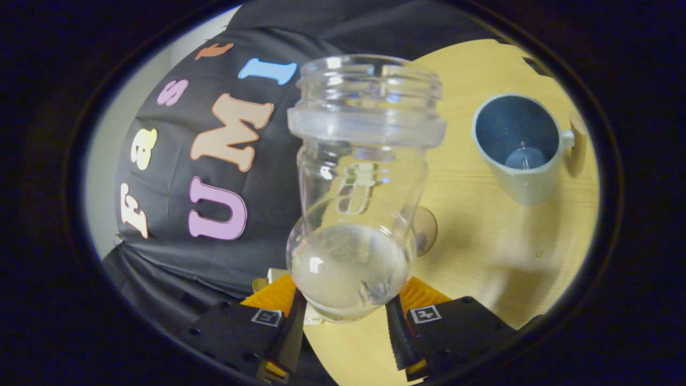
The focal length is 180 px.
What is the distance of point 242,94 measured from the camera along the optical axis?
532mm

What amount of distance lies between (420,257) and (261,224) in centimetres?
65.3

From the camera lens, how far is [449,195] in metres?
0.219

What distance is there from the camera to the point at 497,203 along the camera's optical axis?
150 millimetres

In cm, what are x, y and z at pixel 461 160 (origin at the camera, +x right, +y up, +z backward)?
(16.6, 6.5, -21.0)

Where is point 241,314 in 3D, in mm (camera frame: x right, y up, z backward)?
(-52, -65, -56)

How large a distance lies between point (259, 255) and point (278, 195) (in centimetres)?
33.2

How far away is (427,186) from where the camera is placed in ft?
0.862

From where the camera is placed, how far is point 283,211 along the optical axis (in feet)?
2.329

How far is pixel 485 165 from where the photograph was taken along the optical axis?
0.568 ft

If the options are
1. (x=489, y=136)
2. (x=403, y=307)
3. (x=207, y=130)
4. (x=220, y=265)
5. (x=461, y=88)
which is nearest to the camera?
(x=403, y=307)

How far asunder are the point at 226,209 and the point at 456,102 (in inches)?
33.09

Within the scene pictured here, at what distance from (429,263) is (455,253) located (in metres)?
0.046

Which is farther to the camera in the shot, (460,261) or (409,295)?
(460,261)

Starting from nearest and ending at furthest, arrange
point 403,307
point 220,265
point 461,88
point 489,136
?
point 403,307
point 489,136
point 461,88
point 220,265

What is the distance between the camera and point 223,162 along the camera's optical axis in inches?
22.56

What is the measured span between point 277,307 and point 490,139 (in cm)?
28.6

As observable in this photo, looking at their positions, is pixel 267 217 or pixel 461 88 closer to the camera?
pixel 461 88

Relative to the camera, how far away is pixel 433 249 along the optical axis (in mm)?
221

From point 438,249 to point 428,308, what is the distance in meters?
0.172

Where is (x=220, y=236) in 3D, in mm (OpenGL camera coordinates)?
(-556, -182, -609)

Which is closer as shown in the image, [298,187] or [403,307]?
[403,307]

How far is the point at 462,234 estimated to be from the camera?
18.5 centimetres
